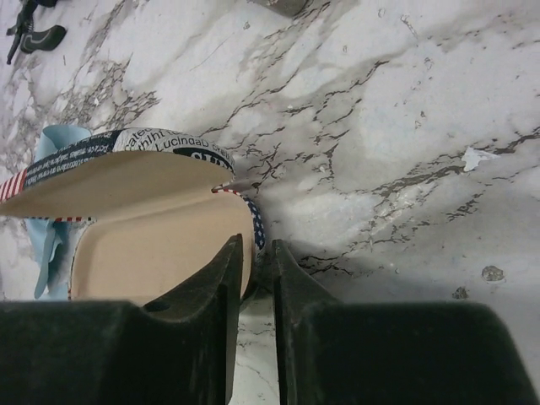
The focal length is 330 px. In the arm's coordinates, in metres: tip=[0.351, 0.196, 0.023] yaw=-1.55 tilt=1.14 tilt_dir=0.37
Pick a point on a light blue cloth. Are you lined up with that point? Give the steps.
Light blue cloth: pixel (47, 235)
Going straight down, the gripper lands at: (259, 248)
Error right in the image ≈ -0.220 m
Error up in the image ≈ 0.015 m
Image right, in the arm's axes = (cos(yaw), sin(yaw)) = (cos(-1.55), sin(-1.55)) = (0.021, -1.000)
Image up, in the arm's axes = (-sin(yaw), cos(yaw)) = (1.000, 0.021)
Move = error right × image right + error up × image up = -0.220 × (0.021, -1.000) + 0.015 × (1.000, 0.021) = (0.010, 0.220) m
Target = tip + move = (0.351, 0.196) + (0.010, 0.220) = (0.361, 0.416) m
Distance to move = √(0.010² + 0.220²) = 0.220 m
Lined up (within 0.02 m)? 0.220 ≥ 0.02, so no
